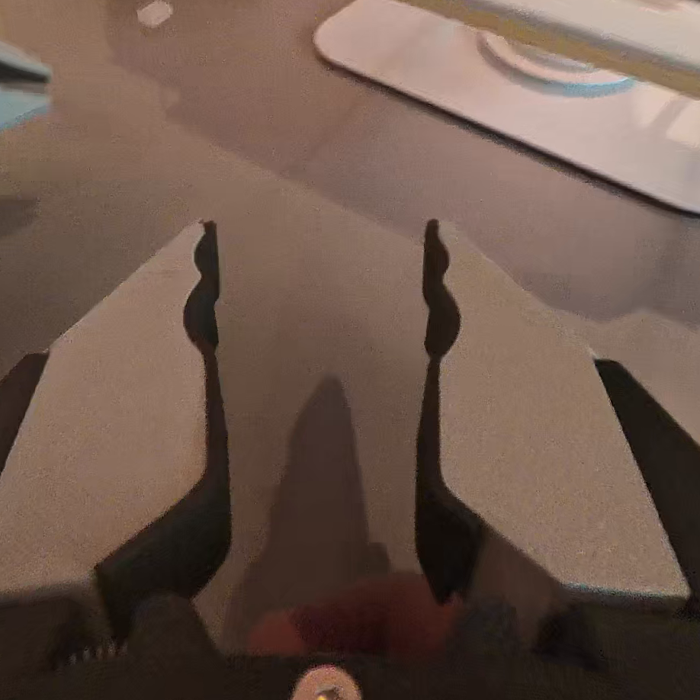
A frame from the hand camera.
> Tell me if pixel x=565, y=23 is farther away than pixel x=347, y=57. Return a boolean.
False
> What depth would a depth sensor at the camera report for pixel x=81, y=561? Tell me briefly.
Roughly 66 mm.
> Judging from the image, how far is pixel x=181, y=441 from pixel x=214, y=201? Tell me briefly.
189 mm
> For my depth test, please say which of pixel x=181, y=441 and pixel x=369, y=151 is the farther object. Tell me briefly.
Pixel x=369, y=151.
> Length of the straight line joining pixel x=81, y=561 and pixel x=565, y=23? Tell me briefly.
Roughly 178 mm.
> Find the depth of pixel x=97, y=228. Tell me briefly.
Approximately 240 mm.
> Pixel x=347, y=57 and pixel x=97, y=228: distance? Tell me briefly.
About 155 mm.
